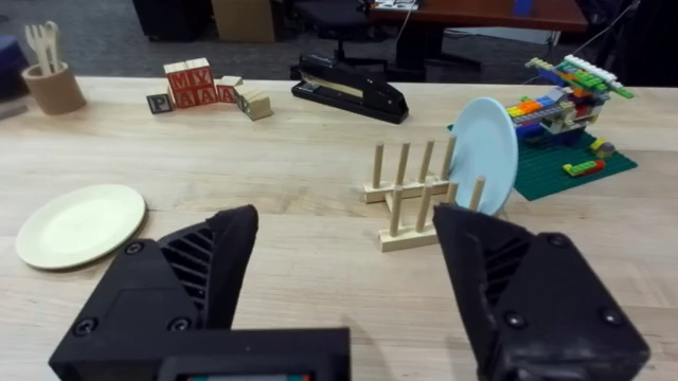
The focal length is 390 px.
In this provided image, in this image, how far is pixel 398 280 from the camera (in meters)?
0.34

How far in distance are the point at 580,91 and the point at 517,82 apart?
7.333 feet

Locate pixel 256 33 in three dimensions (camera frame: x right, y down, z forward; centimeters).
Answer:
(-67.9, -118.9, 303.0)

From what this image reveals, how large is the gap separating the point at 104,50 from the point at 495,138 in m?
3.41

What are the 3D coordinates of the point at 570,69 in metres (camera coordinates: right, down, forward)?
(0.259, -0.133, 0.443)

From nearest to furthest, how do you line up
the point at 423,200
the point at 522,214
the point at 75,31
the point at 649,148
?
1. the point at 423,200
2. the point at 522,214
3. the point at 649,148
4. the point at 75,31

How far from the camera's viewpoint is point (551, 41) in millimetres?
2907

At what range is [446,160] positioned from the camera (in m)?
0.40

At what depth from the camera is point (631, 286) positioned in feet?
1.10

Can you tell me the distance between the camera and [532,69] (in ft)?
8.43

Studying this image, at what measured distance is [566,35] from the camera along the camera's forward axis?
9.505 feet

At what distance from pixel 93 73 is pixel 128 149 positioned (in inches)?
105.42

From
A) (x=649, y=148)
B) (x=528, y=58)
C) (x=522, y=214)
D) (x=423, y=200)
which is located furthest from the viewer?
(x=528, y=58)

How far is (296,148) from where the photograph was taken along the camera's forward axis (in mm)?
495

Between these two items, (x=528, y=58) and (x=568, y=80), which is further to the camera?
(x=528, y=58)

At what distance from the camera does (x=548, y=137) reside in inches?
19.01

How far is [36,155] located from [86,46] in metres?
3.17

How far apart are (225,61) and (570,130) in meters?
2.69

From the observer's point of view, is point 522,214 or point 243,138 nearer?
point 522,214

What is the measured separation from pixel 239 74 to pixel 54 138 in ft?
7.34

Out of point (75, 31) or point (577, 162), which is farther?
point (75, 31)

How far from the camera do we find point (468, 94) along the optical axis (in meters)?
0.60

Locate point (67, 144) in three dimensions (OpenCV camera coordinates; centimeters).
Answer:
(-36.4, -5.4, 50.9)
